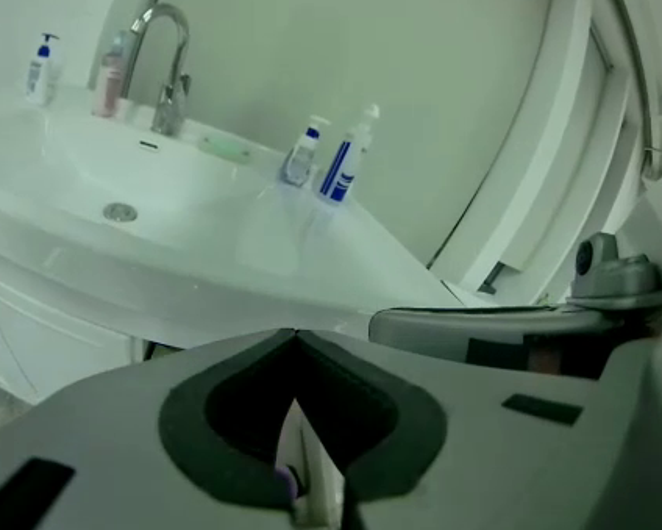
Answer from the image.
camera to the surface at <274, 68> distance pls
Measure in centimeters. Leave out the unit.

54.7

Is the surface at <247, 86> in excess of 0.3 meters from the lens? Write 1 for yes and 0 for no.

1

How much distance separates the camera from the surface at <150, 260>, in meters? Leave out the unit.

0.124

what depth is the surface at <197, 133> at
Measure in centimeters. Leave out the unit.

42.6

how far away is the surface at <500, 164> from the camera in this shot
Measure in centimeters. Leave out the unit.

101.3

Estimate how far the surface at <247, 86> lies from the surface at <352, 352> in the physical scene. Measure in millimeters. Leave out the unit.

784

